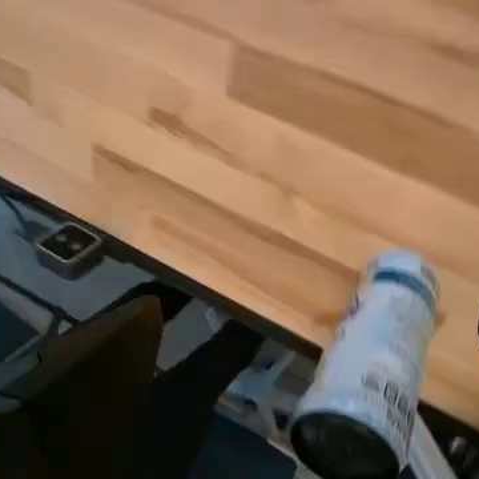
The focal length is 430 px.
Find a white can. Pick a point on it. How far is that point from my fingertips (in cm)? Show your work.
Where the fingertips would meet: pixel (332, 312), depth ≈ 10.9 cm
White can: pixel (354, 417), depth ≈ 19.9 cm
Ahead = object depth − fingertip depth = 19.9 − 10.9 = 9.0 cm
Right of the fingertips ≈ 1.9 cm
Down from the fingertips ≈ 6.4 cm
Distance = √(ahead² + right² + down²) = √(9.0² + 1.9² + 6.4²) = 11.2 cm
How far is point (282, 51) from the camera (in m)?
0.283
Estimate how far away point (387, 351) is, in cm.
23.4
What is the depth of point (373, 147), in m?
0.291
